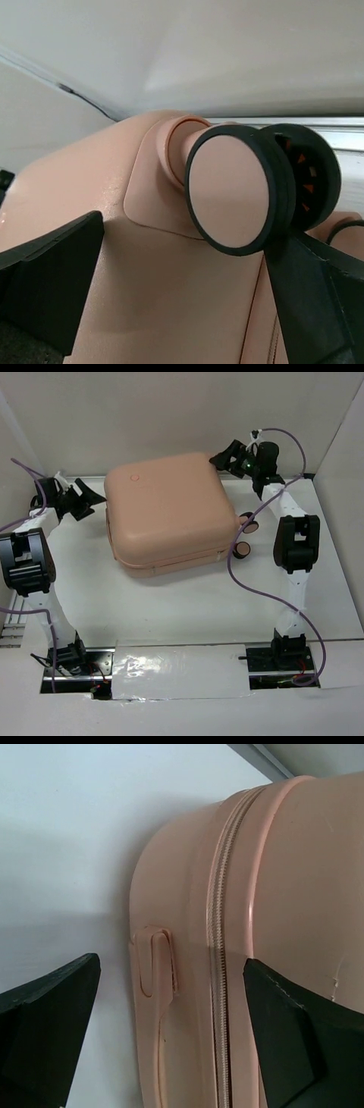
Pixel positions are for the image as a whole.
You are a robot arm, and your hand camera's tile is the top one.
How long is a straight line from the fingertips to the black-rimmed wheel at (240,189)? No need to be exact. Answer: 0.05 m
